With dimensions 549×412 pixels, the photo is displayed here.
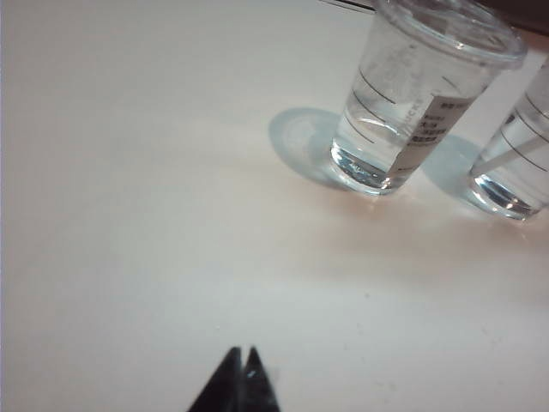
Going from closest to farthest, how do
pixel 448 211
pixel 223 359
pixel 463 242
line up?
pixel 223 359, pixel 463 242, pixel 448 211

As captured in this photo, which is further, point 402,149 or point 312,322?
point 402,149

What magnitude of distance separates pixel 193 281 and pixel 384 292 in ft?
0.374

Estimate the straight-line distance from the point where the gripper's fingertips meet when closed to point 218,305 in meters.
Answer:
0.110

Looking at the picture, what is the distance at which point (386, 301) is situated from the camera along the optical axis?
233mm

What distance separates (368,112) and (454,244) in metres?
0.116

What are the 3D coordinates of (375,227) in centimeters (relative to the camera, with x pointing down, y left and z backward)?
(1.4, -6.6, -27.3)

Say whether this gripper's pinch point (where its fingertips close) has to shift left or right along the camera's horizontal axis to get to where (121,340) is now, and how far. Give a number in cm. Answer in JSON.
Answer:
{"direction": "left", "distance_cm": 6.3}

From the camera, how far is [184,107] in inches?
11.94

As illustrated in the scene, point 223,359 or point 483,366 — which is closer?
point 223,359

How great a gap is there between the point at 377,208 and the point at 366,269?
0.060 m

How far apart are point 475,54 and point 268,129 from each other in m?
0.158

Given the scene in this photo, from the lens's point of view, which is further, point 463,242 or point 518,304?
point 463,242

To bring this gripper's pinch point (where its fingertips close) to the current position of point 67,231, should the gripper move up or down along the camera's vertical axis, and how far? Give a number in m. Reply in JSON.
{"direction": "up", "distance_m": 0.025}

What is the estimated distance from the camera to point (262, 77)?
0.368 metres

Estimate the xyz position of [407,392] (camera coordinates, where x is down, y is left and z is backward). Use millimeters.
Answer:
(94, -64, -198)

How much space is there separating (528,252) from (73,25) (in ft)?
1.376

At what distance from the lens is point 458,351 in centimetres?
22.3

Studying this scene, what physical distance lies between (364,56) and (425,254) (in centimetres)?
13.9

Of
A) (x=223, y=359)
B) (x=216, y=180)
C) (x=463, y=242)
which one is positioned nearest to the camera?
(x=223, y=359)

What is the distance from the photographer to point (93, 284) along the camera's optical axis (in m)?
0.190

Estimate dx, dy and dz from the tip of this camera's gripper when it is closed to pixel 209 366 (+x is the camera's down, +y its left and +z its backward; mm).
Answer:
(35, 24, -84)

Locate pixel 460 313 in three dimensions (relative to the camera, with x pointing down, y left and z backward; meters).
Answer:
(0.066, -0.110, -0.242)

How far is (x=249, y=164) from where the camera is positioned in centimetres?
28.1

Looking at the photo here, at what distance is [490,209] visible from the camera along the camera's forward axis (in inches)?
12.82

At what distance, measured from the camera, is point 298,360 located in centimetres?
19.3

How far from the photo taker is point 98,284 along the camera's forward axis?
7.51 inches
